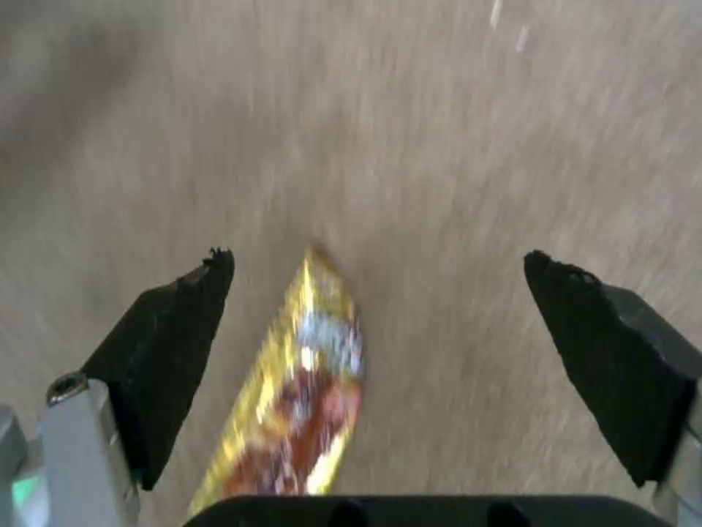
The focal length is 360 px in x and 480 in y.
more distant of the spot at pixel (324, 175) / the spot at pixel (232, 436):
the spot at pixel (324, 175)
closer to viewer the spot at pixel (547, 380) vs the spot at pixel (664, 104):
the spot at pixel (547, 380)
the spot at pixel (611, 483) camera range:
0.223 m
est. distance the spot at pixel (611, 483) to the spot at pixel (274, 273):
0.245 m
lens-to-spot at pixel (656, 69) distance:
0.295 m
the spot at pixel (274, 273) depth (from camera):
0.263 m
